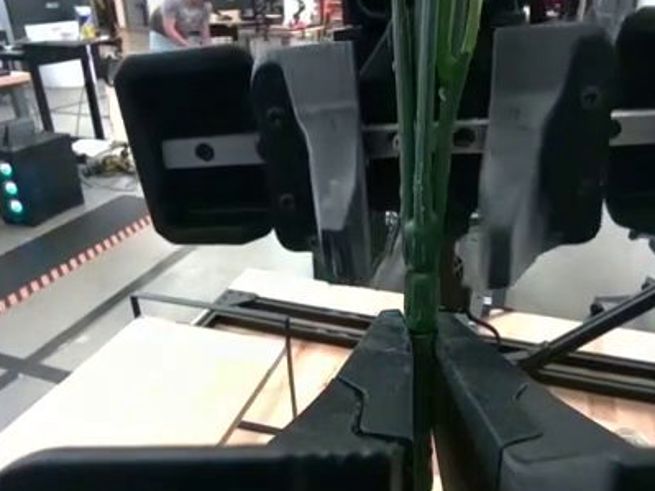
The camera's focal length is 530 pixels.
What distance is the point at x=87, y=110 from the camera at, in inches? 186
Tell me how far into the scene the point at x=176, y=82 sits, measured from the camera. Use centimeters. 17
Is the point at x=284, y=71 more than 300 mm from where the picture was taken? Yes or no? No
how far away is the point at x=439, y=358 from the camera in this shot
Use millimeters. 87
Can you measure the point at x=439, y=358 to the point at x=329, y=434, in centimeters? 3
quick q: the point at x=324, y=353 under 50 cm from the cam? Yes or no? No
